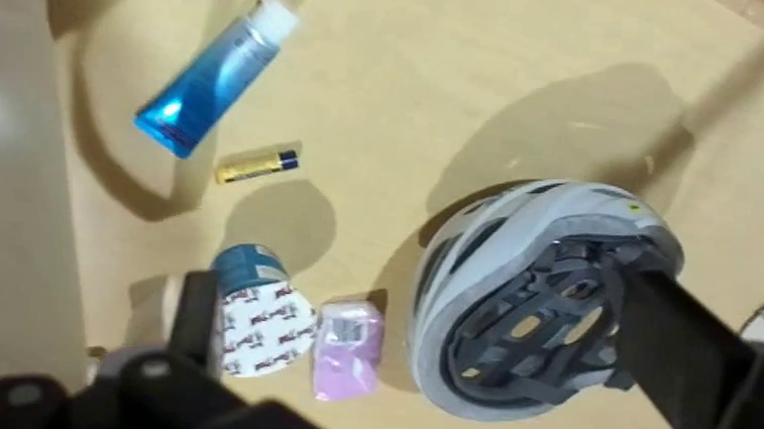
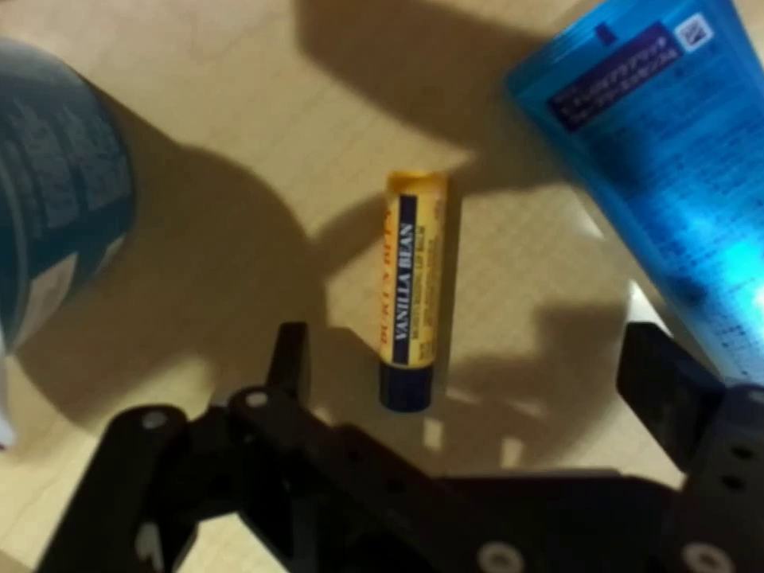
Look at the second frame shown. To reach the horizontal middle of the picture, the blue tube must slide left.
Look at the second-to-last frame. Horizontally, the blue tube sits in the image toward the left.
